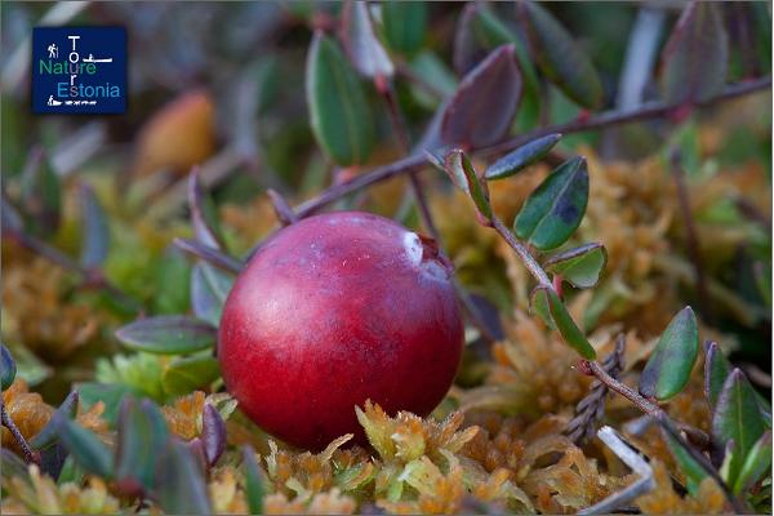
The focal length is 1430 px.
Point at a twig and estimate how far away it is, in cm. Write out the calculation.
Position in the image: (524, 138)
Edges: (296, 212), (768, 80)
Span in the image = sqrt((768 - 296)^2 + (212 - 80)^2) = 490 px
Actual span: about 3.0 cm
Distance from the camera = focal length * actual span / span in the image = 1430 * 3.0 / 490 = 8.8 cm
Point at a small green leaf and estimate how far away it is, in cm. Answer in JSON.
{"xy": [337, 105], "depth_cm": 8.8}
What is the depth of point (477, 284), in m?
0.094
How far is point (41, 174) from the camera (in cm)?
9.4
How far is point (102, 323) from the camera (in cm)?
9.4
